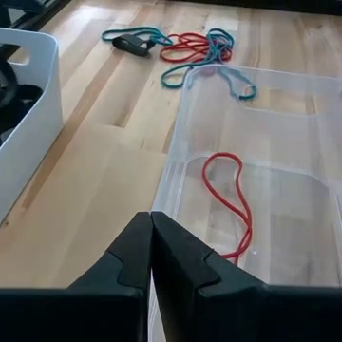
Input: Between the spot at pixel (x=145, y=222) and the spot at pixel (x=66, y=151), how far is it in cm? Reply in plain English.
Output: Going straight from the spot at pixel (x=66, y=151) to the spot at pixel (x=145, y=222) covers 19.7 cm.
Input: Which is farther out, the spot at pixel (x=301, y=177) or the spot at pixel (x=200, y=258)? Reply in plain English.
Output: Depth comparison of the spot at pixel (x=301, y=177) and the spot at pixel (x=200, y=258): the farther is the spot at pixel (x=301, y=177).
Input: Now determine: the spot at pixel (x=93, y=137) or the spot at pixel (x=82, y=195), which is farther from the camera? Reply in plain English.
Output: Measured from the camera, the farther of the spot at pixel (x=93, y=137) and the spot at pixel (x=82, y=195) is the spot at pixel (x=93, y=137).
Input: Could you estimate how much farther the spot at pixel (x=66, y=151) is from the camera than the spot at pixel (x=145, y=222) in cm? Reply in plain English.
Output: The depth offset of the spot at pixel (x=66, y=151) relative to the spot at pixel (x=145, y=222) is 17.4 cm.
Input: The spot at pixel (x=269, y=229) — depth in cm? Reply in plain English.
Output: The spot at pixel (x=269, y=229) appears at a camera distance of 23.4 cm.
